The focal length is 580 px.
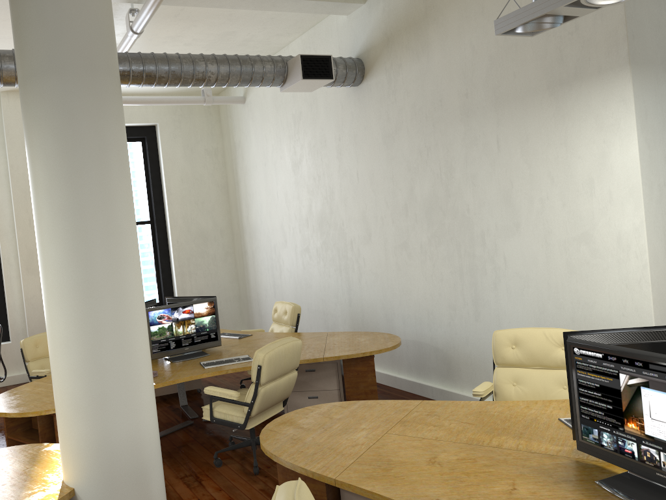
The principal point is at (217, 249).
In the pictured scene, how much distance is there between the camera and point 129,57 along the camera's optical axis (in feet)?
17.9

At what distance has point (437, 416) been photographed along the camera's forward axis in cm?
332

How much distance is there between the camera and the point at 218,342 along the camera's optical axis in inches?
234

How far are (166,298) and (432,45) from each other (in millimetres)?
3816

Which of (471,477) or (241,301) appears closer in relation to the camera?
(471,477)

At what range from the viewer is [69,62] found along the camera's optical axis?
277 centimetres

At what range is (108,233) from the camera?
9.30 ft

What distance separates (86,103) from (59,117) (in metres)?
0.15

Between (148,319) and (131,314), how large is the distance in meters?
2.74

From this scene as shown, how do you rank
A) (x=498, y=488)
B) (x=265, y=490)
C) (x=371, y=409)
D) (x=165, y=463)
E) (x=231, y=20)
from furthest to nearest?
(x=231, y=20) > (x=165, y=463) > (x=265, y=490) > (x=371, y=409) > (x=498, y=488)

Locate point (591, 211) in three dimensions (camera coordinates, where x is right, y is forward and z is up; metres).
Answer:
(2.77, 4.27, 0.28)

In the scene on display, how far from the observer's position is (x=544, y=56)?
4482 mm

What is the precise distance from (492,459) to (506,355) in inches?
66.7

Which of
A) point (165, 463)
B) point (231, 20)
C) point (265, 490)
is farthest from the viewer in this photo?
point (231, 20)

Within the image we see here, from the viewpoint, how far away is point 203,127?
1016cm

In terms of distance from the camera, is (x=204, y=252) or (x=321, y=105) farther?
(x=204, y=252)

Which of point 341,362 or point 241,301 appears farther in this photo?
point 241,301

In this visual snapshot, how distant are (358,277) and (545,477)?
4615 mm

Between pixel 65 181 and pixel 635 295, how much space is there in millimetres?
3934

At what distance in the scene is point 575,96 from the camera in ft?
14.1

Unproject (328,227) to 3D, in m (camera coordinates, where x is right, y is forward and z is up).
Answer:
(1.44, 7.50, 0.29)

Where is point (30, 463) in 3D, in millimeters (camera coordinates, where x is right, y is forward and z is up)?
(-1064, 3272, -1212)

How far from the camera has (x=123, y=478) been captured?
2827 millimetres
